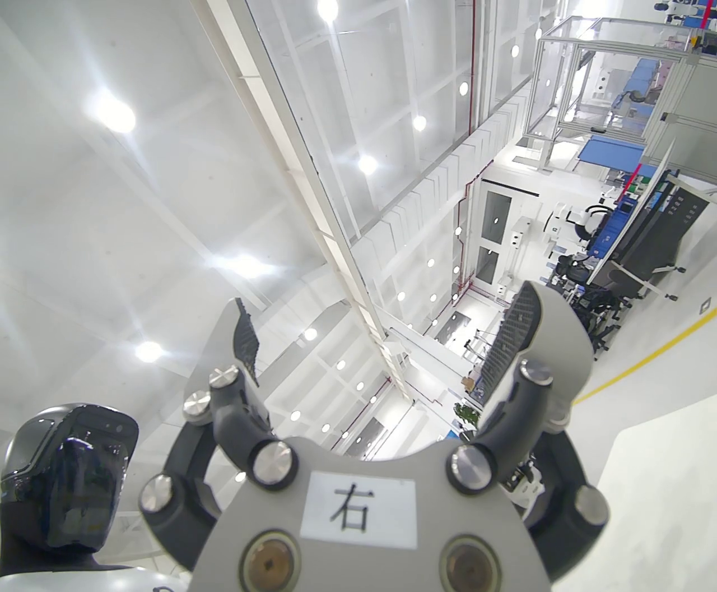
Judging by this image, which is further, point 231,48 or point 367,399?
point 367,399

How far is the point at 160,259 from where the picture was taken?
2745 mm

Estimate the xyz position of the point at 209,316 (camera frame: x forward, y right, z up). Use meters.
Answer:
(3.339, -1.875, -0.440)

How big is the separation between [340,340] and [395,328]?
1.135 meters

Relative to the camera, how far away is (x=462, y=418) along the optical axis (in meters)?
5.584

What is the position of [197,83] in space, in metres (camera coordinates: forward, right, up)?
(2.357, -1.488, 1.827)

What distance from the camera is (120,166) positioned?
7.289 ft

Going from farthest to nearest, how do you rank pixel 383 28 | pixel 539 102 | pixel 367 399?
pixel 367 399 > pixel 383 28 > pixel 539 102

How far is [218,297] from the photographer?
3.331 meters

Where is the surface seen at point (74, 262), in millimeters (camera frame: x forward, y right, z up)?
(2250, -2578, 169)

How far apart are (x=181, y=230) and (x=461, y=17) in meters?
5.266

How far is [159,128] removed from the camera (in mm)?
2314

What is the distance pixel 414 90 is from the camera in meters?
4.063

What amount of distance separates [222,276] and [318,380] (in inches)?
115.89

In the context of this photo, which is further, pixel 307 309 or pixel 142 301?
pixel 307 309

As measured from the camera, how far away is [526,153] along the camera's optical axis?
18.250ft

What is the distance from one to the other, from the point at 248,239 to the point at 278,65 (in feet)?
6.211

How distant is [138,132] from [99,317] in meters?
1.835

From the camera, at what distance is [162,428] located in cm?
321.6

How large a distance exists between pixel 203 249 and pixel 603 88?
15.619ft

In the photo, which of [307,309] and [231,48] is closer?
[231,48]

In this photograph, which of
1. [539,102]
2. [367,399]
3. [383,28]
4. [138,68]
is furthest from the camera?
[367,399]

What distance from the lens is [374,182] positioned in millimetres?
4289
